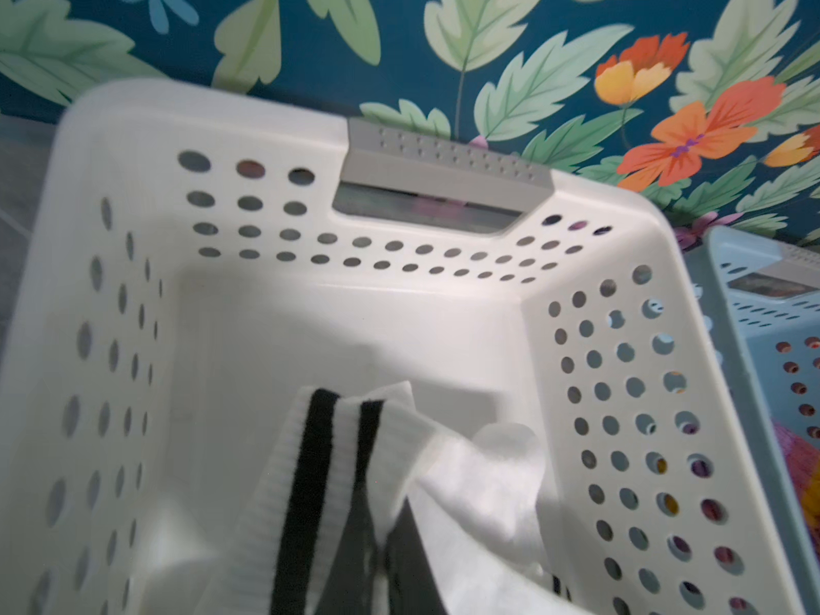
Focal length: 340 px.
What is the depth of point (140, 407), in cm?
11.1
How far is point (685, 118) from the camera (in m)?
0.193
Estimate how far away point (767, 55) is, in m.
0.164
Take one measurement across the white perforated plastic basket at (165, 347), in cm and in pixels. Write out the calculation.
Physical span ≈ 20.3 cm
Edges: (7, 347), (710, 347)
Span in pixels = 710 − 7 = 703 px
